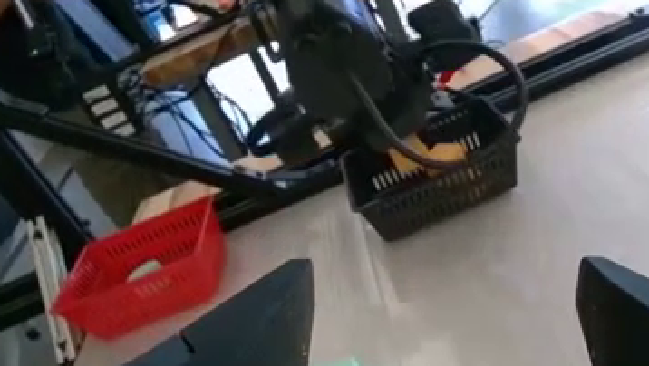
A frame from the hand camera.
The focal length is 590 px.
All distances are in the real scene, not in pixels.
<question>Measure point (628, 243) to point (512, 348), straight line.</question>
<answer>118 mm.</answer>
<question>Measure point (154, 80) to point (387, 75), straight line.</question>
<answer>1389 mm.</answer>
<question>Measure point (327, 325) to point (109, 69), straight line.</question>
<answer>1415 mm.</answer>
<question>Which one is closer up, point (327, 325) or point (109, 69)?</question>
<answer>Point (327, 325).</answer>
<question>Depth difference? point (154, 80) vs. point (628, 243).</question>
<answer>1255 mm.</answer>
